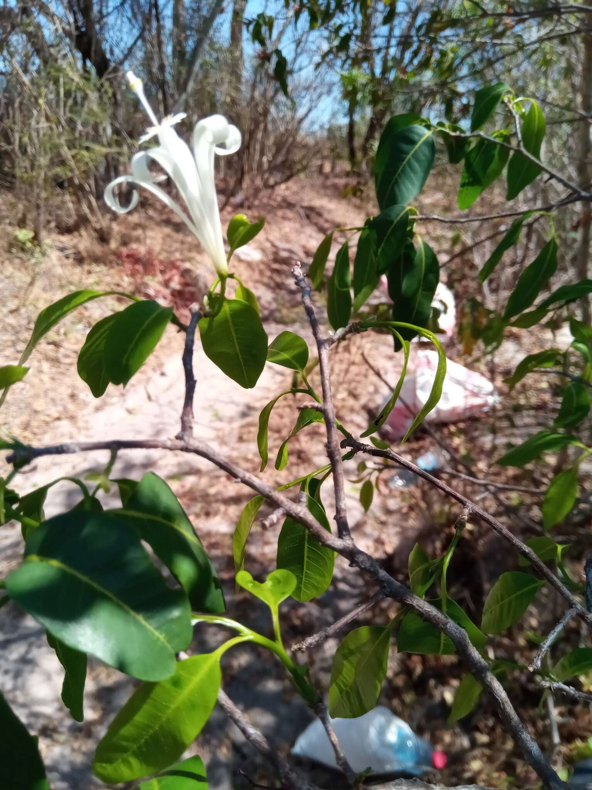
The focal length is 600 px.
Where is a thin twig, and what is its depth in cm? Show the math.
Location: (337, 624)
Edge pixels: (292, 649), (384, 594)
Span in pixels = sqrt((384 - 292)**2 + (649 - 594)**2) = 107 px
Actual span ~ 5.4 cm
Distance = focal length * actual span / span in pixels = 600 * 5.4 / 107 = 30.3 cm
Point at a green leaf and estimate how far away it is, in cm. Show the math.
Location: (103, 593)
Edge pixels: (30, 536), (174, 653)
Span in pixels = sqrt((174 - 30)**2 + (653 - 536)**2) = 186 px
Actual span ~ 7.9 cm
Distance = focal length * actual span / span in pixels = 600 * 7.9 / 186 = 25.5 cm
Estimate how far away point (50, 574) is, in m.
0.254
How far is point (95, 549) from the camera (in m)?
0.263
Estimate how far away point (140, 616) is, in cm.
26.0
